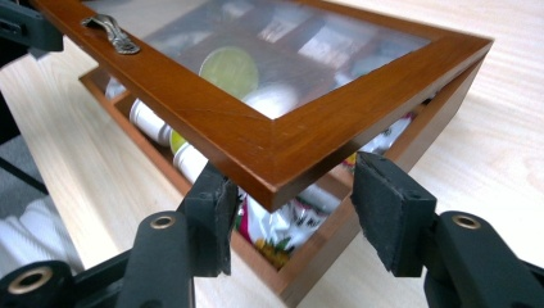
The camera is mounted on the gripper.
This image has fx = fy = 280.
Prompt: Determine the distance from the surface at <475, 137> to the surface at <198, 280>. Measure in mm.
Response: around 217 mm

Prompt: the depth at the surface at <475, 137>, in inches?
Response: around 8 in

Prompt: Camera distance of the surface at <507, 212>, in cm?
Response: around 17 cm

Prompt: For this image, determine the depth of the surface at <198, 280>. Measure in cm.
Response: around 17 cm

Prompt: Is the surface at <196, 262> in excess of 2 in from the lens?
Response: yep

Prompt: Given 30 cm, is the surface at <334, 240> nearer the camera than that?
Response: yep

